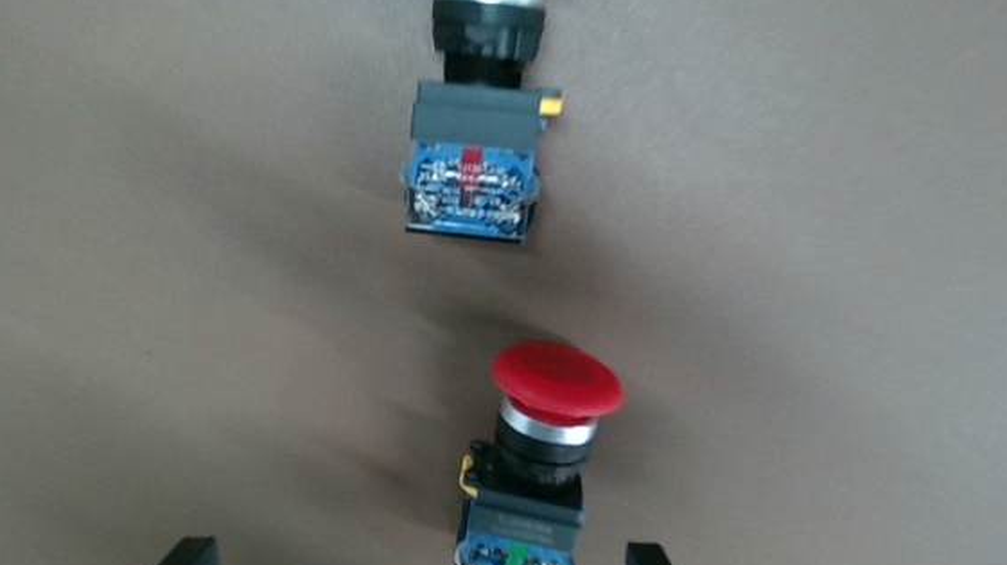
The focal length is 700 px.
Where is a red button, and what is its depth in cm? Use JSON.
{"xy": [555, 384], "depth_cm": 19.2}
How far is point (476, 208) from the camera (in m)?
0.182
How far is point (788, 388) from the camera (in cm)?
21.9
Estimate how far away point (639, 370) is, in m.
0.220
